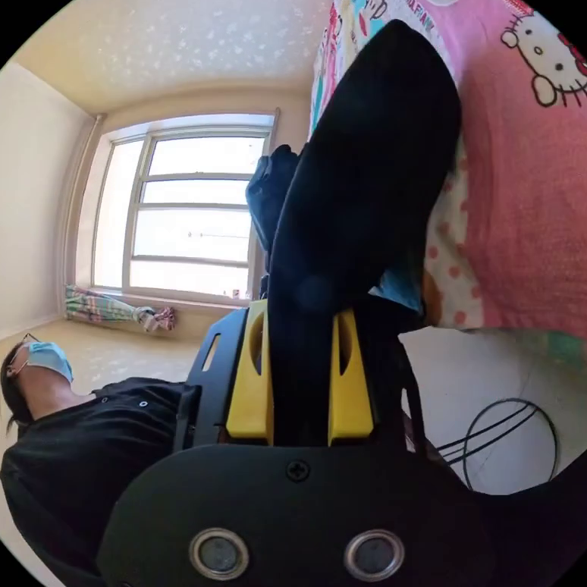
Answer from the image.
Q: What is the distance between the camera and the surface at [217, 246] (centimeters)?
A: Around 193.2 cm.
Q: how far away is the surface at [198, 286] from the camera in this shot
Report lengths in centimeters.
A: Around 195.2 cm.
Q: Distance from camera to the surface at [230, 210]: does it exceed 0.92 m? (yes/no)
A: Yes.
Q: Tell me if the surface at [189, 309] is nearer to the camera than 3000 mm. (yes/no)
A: Yes.
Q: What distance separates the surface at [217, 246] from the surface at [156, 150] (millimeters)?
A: Around 1392 mm.
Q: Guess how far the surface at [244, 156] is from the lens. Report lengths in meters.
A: Around 1.848 m.
